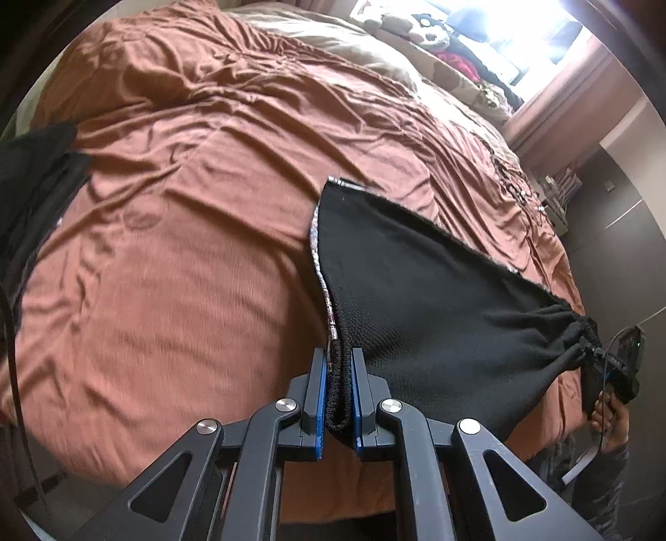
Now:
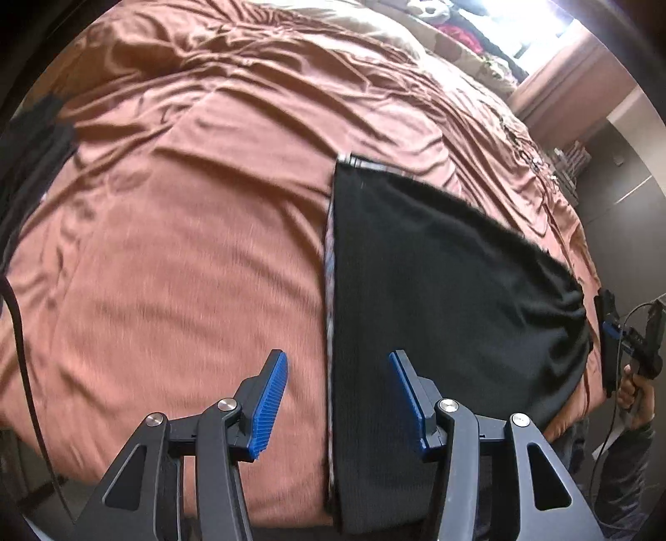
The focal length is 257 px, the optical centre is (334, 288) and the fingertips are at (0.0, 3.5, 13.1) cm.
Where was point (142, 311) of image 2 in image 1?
[160, 344]
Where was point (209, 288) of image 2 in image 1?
[217, 328]
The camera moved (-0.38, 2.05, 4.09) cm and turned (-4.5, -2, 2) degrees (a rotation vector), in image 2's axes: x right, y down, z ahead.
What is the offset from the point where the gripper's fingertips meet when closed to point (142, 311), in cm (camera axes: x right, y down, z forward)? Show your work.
Same point in image 1: (160, 344)
Lens distortion: too large to triangulate
Depth ≈ 13.6 cm
Right of the camera ≈ -12.8 cm
Down from the camera ≈ 1.6 cm
From the fingertips = (right, down, depth) - fingertips = (-12.8, 1.6, 13.6) - (0.0, 3.5, 13.1) = (-12.8, -1.9, 0.5) cm
Between the fingers? no
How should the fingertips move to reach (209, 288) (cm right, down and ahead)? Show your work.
Same point in image 1: (217, 328)
Lens distortion: too large to triangulate
Depth ≈ 16.1 cm
Right of the camera ≈ -8.5 cm
Down from the camera ≈ 0.0 cm
From the fingertips = (right, down, depth) - fingertips = (-8.5, 0.0, 16.1) - (0.0, 3.5, 13.1) = (-8.5, -3.5, 3.0) cm
Between the fingers? no
